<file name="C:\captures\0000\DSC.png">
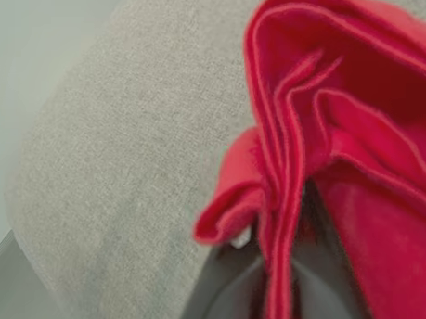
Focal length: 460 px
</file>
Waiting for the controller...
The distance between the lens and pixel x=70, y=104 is 0.40 meters.
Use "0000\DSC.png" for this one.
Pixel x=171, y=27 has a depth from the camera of 0.36 meters.
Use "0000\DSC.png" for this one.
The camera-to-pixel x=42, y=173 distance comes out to 0.37 meters.
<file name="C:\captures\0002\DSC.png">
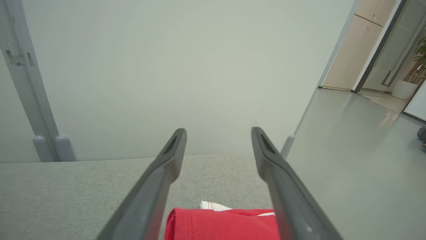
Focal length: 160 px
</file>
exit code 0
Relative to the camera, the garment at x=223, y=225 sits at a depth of 0.18 meters.
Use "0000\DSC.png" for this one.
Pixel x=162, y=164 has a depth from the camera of 0.28 meters.
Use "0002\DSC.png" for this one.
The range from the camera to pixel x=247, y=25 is 0.51 meters.
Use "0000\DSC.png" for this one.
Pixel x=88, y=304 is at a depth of 0.27 meters.
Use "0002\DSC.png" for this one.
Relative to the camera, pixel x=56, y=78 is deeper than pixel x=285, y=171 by 0.38 meters.
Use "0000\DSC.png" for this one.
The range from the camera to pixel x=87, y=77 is 0.40 meters.
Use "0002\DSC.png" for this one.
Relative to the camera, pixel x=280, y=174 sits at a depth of 0.07 meters.
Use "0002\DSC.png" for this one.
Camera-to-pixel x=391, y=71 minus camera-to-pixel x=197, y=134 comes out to 2.15 meters.
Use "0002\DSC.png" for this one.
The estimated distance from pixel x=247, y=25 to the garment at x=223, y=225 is 0.54 meters.
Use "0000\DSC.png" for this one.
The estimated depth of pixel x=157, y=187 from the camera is 0.27 meters.
